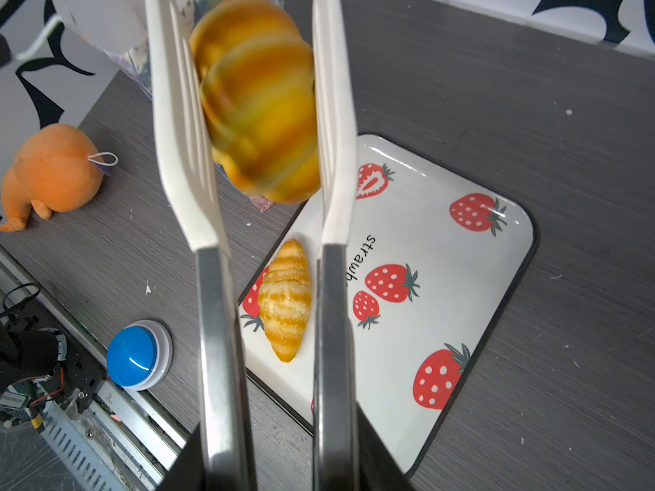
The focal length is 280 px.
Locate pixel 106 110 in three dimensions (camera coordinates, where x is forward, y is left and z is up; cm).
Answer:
(47.0, 41.9, 24.1)

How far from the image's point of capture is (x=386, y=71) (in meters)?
0.453

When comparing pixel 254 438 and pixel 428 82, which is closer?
pixel 254 438

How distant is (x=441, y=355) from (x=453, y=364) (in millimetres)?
14

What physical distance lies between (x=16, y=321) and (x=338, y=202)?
22.52 inches

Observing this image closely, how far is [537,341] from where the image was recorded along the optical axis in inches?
13.91

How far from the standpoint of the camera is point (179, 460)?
0.186ft

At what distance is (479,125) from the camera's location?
0.423 meters

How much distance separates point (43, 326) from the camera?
363mm

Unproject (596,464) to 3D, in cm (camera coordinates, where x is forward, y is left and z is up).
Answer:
(32.5, -26.5, -20.6)

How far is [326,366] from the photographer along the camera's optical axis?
0.206 feet

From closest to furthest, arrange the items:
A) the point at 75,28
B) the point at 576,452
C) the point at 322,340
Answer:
the point at 322,340 < the point at 75,28 < the point at 576,452

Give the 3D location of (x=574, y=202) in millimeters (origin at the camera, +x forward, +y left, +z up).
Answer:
(391, -293, 48)

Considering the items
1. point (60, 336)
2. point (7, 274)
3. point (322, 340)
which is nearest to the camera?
point (322, 340)

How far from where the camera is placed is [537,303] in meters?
0.363

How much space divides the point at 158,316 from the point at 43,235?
0.898ft

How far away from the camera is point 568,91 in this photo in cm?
43.0

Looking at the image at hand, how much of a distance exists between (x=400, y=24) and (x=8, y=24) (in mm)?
632

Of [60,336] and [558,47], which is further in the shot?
[558,47]

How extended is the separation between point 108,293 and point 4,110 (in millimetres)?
374

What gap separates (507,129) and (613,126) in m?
0.116

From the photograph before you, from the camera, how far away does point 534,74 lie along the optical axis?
0.439 meters

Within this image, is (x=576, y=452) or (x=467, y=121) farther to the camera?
(x=467, y=121)
